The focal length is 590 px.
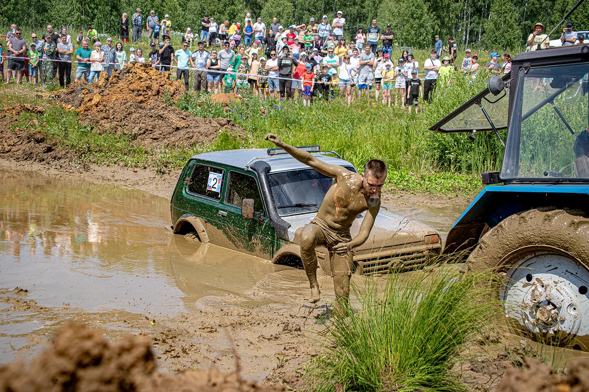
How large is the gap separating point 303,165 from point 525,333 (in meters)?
4.06

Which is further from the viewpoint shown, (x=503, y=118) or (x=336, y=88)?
(x=336, y=88)

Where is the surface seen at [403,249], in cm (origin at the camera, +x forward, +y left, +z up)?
(702, -129, -64)

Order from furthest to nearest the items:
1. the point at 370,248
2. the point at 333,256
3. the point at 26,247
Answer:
1. the point at 26,247
2. the point at 370,248
3. the point at 333,256

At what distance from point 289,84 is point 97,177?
25.3 ft

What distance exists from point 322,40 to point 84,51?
11.0 m

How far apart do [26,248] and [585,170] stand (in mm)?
7598

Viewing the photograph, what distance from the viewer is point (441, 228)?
33.0 ft

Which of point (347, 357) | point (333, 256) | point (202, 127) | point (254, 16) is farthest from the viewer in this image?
point (254, 16)

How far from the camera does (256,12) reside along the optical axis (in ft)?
233

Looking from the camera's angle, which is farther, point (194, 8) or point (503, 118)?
point (194, 8)

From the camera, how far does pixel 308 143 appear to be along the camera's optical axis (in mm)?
14509

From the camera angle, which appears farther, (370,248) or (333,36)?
(333,36)

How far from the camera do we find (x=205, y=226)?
877 cm

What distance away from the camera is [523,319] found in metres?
4.73

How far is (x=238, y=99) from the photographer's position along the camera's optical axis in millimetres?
19129

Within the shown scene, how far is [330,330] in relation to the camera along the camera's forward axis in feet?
13.6

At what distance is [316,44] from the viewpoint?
84.6ft

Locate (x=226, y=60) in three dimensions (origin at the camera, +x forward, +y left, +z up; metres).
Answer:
(20.50, 2.35, 4.71)

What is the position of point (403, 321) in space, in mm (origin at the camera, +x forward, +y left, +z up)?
(3952, -728, -840)

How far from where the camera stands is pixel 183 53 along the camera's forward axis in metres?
21.0

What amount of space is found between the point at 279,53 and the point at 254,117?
15.2 feet

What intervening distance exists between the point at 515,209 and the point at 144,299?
13.5ft
